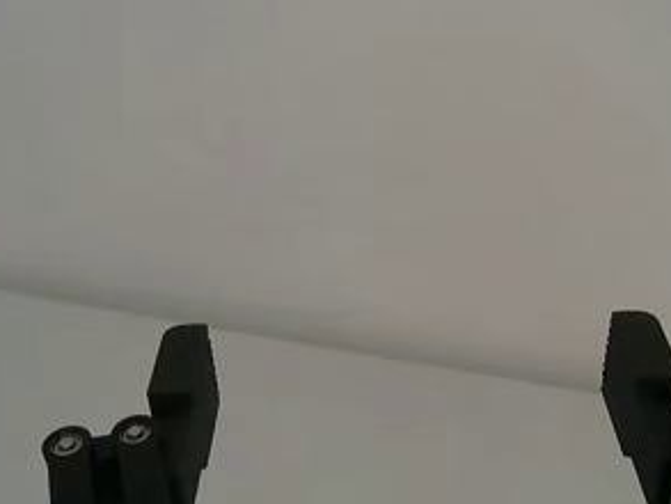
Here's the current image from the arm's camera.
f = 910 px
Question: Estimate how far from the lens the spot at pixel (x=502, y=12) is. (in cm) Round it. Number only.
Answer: 40

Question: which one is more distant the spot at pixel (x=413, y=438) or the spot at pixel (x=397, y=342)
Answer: spot at pixel (x=397, y=342)

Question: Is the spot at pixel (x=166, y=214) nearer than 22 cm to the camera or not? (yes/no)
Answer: No.

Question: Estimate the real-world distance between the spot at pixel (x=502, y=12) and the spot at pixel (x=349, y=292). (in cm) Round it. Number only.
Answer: 18

